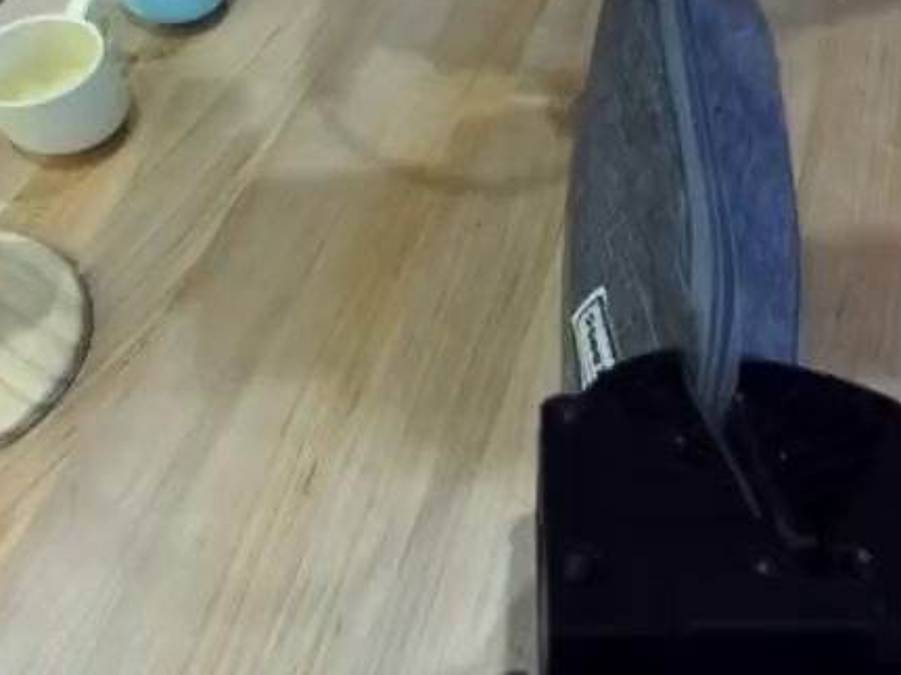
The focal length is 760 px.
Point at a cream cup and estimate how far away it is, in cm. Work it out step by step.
Location: (40, 72)
Edge pixels: (21, 20), (87, 148)
Apparent size = sqrt((87 - 21)^2 + (148 - 20)^2) = 144 px
Physical size ≈ 6.2 cm
Depth = focal length * physical size / apparent size = 760 * 6.2 / 144 = 32.7 cm
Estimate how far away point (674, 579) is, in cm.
11.6
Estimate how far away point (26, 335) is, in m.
0.281
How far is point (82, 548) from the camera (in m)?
0.249
